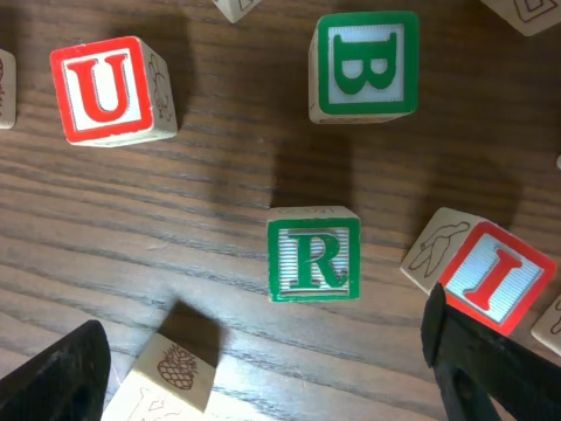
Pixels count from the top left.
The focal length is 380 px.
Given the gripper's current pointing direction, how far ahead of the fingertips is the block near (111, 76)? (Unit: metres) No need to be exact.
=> 0.05 metres
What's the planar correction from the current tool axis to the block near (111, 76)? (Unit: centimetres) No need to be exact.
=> 5 centimetres to the left, then 6 centimetres up
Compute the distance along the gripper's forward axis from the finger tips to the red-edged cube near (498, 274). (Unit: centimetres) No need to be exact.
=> 3 centimetres
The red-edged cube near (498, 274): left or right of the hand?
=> Right
